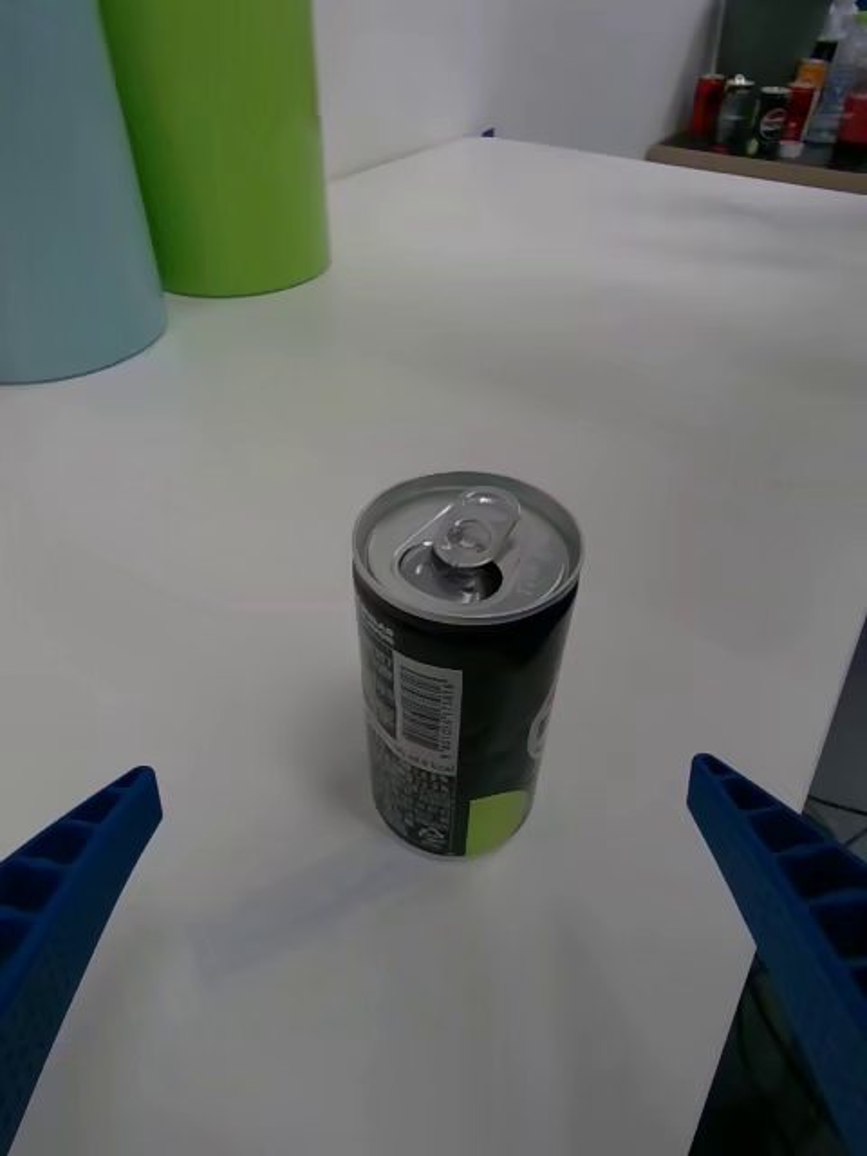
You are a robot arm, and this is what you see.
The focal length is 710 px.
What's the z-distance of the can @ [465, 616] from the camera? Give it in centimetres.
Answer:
Roughly 14.5 cm from the viewpoint.
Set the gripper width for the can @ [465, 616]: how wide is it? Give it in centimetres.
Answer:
Around 4.8 cm, I'd say.
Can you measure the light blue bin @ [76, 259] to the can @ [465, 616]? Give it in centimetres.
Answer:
~38.1 cm
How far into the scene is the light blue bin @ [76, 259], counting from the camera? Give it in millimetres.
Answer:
It's 401 mm away.
